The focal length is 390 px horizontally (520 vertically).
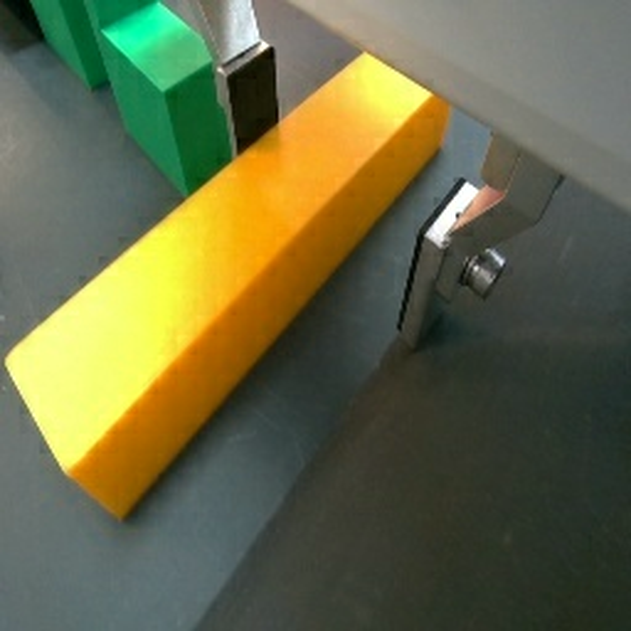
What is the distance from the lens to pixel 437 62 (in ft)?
0.194

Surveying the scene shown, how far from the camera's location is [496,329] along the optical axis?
11.2cm

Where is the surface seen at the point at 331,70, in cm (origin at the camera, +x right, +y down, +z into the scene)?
(1.4, -11.5, 24.0)

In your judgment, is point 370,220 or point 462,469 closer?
point 462,469

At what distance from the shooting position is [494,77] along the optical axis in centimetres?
5.4

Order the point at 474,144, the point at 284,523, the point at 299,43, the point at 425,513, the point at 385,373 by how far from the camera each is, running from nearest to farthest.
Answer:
the point at 425,513, the point at 284,523, the point at 385,373, the point at 474,144, the point at 299,43

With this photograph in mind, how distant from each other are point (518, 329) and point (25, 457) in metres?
0.164

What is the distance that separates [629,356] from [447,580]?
52 millimetres

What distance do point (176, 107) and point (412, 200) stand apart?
0.373ft

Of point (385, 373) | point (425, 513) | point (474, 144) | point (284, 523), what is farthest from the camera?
point (474, 144)

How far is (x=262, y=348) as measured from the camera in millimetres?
149

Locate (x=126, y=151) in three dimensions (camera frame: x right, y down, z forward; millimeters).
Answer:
(-97, -66, 204)

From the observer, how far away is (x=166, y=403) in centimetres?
11.6

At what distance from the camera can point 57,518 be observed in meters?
0.126

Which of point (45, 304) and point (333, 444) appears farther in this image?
point (45, 304)

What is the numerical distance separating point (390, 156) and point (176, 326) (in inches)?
4.04

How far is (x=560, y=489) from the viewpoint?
70mm

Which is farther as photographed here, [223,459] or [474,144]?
[474,144]

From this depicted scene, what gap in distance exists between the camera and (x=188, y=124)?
0.167 metres

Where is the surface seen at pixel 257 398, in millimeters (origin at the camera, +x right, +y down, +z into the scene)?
(-19, 23, 145)

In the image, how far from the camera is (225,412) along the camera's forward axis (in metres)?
0.142

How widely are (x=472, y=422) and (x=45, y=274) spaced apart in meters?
0.177

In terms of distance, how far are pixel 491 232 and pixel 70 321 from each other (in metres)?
0.119
